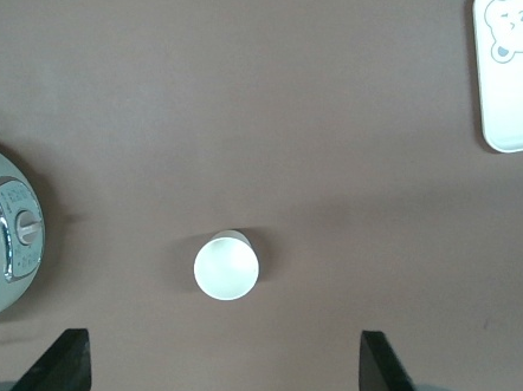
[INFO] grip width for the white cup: 78 millimeters
